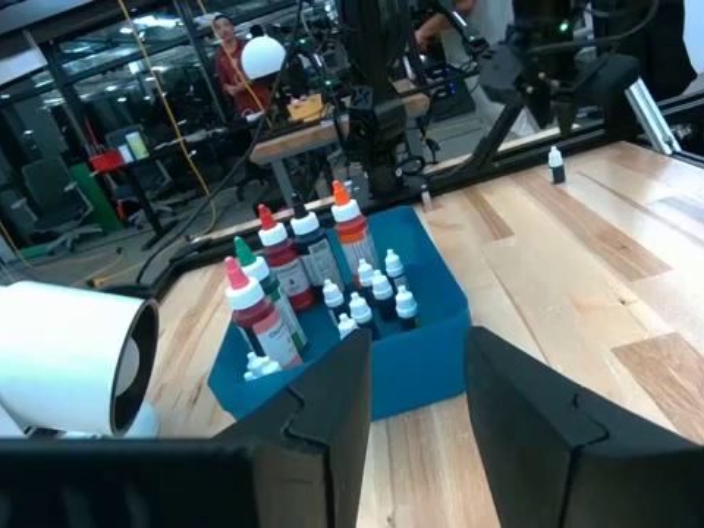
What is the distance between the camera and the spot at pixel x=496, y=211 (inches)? That's 24.1 in.
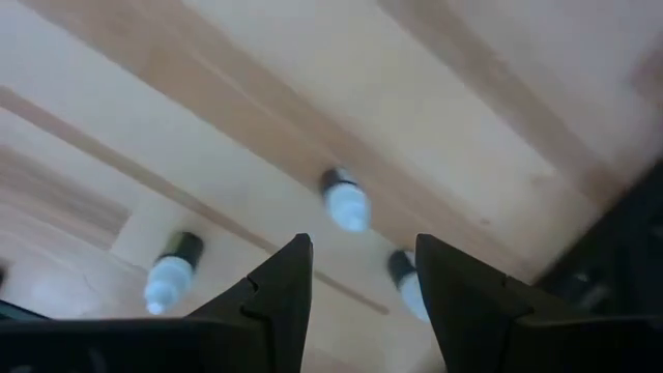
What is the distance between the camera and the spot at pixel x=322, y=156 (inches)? That's 6.7 in.
